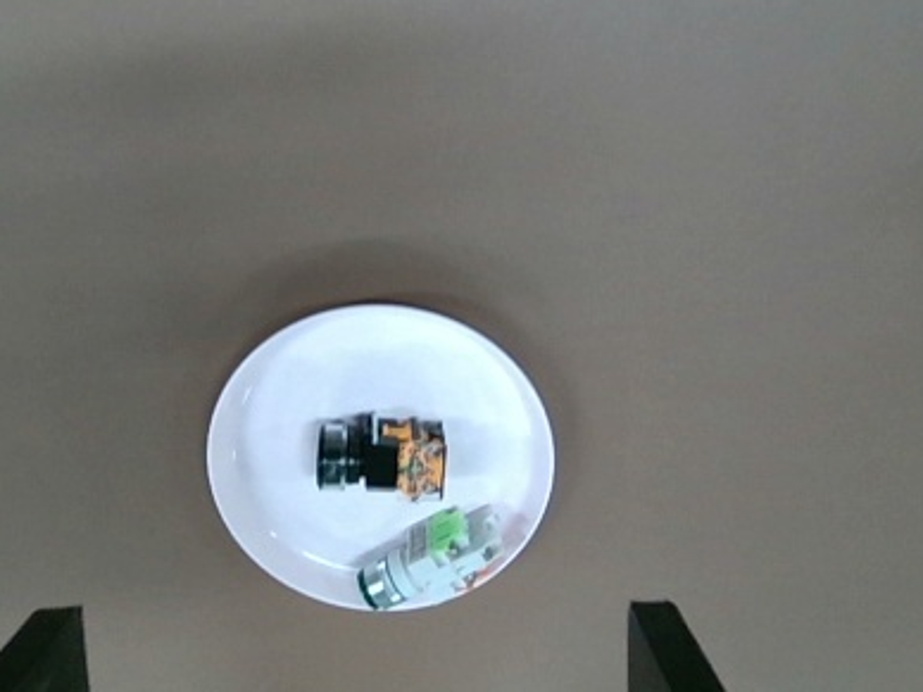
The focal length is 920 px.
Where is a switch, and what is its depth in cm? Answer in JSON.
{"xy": [429, 560], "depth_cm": 48.7}
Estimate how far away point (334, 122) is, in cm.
44.7
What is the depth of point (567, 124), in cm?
44.5
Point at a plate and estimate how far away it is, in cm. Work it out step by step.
Position in the image: (274, 429)
Endpoints: (208, 458), (555, 458)
Span in the image = 555 - 208 = 347 px
Physical span ~ 18.5 cm
Distance = focal length * physical span / span in the image = 920 * 18.5 / 347 = 49.0 cm
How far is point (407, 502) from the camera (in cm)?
51.2
